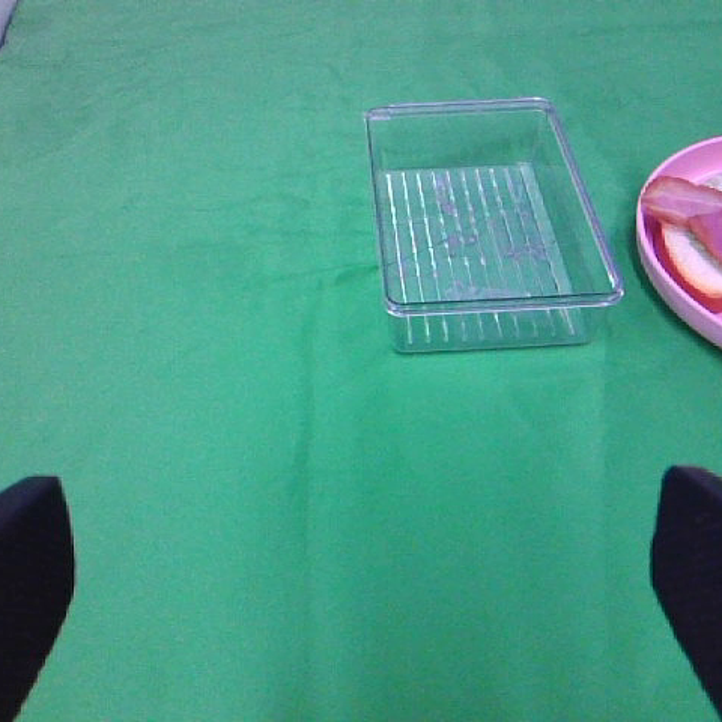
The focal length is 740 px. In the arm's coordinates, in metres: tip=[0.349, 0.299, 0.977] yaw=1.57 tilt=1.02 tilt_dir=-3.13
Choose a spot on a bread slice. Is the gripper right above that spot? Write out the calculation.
Bread slice: at (692, 269)
Spot straight below the gripper: below the picture
Offset right in the picture ~ 0.204 m
Offset up in the picture ~ 0.258 m
Picture right, in the arm's axes = (cos(yaw), sin(yaw)) = (cos(1.57), sin(1.57)) = (0.001, 1.000)
Picture up, in the arm's axes = (-sin(yaw), cos(yaw)) = (-1.000, 0.001)
Move = offset right * picture right + offset up * picture up = 0.204 * (0.001, 1.000) + 0.258 * (-1.000, 0.001) = (-0.258, 0.204) m
Target = tip + move = (0.349, 0.299) + (-0.258, 0.204) = (0.091, 0.503) m
Distance to move = sqrt((-0.258)**2 + 0.204**2) = 0.329 m
Lined up (within 0.02 m)? 0.329 >= 0.02, so no
